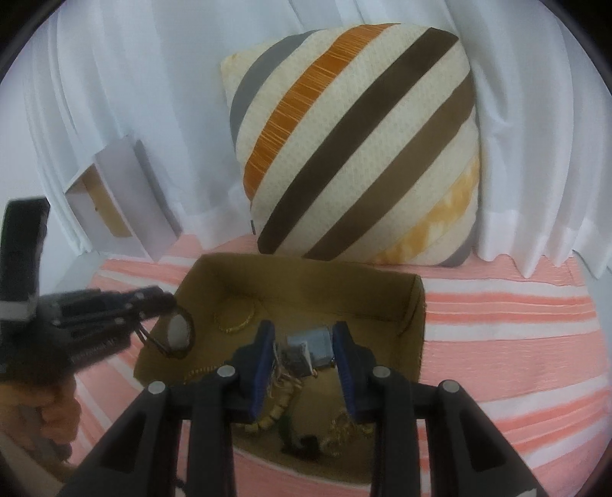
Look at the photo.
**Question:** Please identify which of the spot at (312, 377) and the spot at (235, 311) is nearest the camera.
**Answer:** The spot at (312, 377).

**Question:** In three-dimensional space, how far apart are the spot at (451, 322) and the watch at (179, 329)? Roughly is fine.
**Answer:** 0.35 m.

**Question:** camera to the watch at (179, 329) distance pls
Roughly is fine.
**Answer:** 0.25 m.

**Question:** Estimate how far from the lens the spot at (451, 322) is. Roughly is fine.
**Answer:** 0.26 m.

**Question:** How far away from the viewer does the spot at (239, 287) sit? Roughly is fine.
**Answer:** 0.34 m.

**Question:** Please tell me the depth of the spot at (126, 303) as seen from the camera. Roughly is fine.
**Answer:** 0.15 m.

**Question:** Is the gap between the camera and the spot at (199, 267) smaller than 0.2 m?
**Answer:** No.

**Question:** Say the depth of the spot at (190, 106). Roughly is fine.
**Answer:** 0.30 m.

